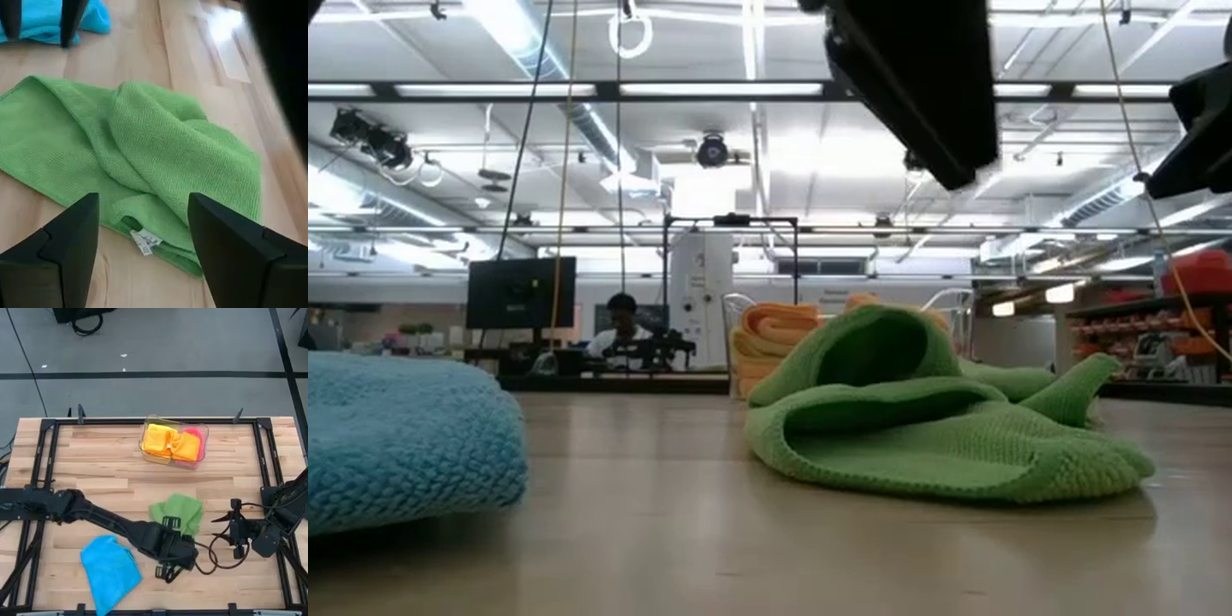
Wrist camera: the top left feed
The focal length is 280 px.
1. How distant is the green towel @ x=124, y=161 from the gripper fingertips?
1) 13.6 centimetres
2) 8.0 centimetres
3) 4.7 centimetres
4) 2.7 centimetres
1) 13.6 centimetres
